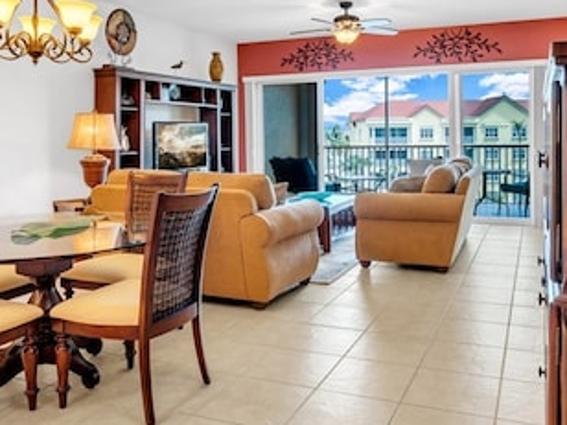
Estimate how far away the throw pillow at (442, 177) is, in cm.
450.4
